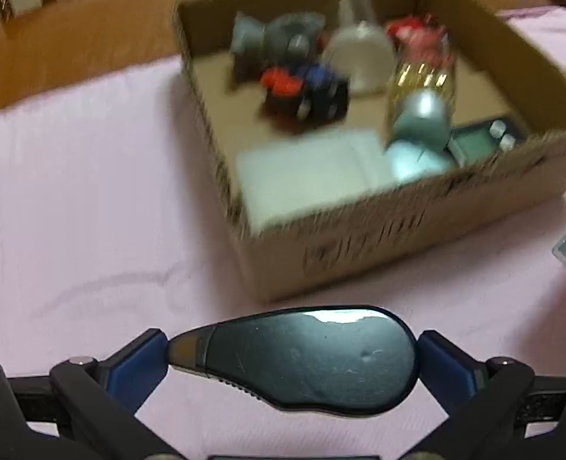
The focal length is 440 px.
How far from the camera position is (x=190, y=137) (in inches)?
12.85

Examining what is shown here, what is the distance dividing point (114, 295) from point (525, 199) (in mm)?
271

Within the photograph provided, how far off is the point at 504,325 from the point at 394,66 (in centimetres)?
20.1

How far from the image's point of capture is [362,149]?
9.44 inches

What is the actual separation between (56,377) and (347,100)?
0.26 meters

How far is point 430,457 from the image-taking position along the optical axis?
61 millimetres

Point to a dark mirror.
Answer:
(299, 364)

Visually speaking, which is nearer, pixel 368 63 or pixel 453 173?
pixel 453 173

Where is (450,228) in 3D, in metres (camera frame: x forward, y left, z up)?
(0.253, -0.101, 0.001)

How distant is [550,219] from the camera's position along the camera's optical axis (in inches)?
10.80

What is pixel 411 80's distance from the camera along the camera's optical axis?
273 millimetres

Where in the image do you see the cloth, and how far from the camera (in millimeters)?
(73, 201), 297 millimeters

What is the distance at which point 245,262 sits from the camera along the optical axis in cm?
20.8

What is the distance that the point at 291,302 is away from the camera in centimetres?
25.2

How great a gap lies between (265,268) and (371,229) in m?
0.06

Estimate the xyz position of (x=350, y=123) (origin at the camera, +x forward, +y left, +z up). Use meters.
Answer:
(0.308, -0.048, 0.076)

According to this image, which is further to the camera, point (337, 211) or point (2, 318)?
point (2, 318)

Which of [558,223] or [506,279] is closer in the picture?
[506,279]

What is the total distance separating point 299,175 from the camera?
232 millimetres
